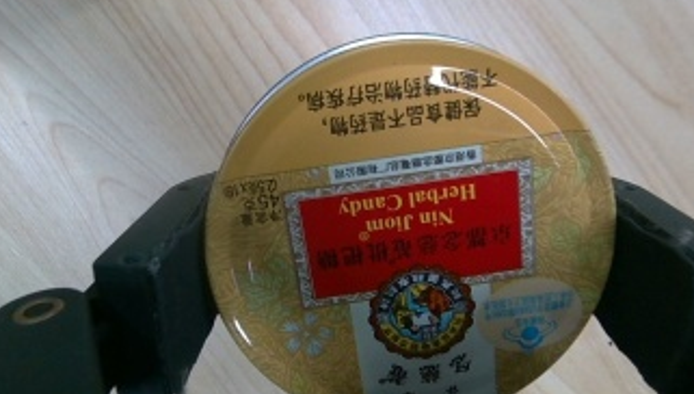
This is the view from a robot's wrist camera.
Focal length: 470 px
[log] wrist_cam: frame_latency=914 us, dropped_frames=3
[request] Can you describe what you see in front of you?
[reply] A round, gold-coloured tin of Nin Jiom Herbal Candy sits between my two dark gripper fingers, with its label upside down from my viewpoint. The label has a red panel, Chinese writing and a round emblem. Behind it is a pale surface with a wood grain.
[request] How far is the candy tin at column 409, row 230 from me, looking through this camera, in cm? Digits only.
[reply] 7.5
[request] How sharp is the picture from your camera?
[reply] Slightly soft and grainy.
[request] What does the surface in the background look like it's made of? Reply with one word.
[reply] Wood
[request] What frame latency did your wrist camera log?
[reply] The logged frame latency was 914 us.
